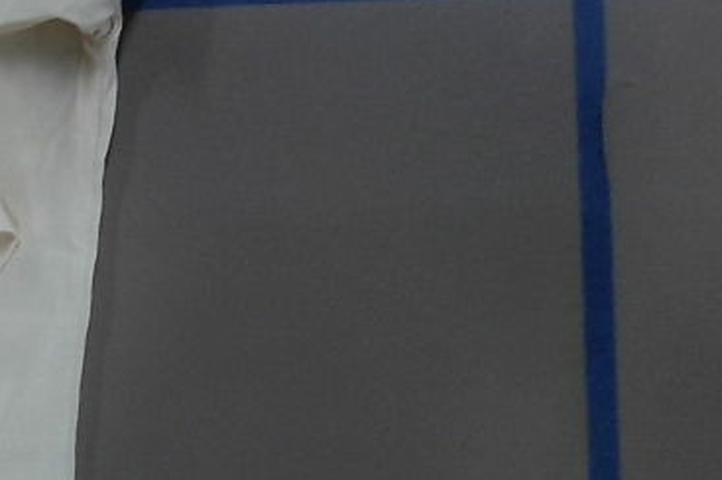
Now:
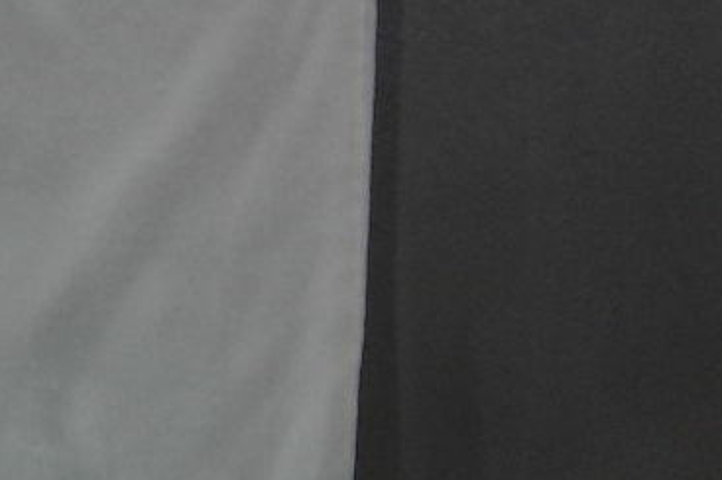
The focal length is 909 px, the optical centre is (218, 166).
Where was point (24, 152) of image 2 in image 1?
out of view
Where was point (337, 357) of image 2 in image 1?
out of view
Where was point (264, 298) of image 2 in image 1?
out of view
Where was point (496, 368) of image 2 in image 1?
out of view
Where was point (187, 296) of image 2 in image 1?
out of view
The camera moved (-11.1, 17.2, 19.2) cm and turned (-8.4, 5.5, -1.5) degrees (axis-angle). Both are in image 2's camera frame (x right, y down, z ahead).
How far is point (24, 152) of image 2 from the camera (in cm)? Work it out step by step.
Same point in image 1: out of view, so can't triangulate
Depth by eye ~ 14.9 cm
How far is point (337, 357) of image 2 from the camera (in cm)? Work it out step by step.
Same point in image 1: out of view, so can't triangulate
Depth by eye ~ 14.9 cm
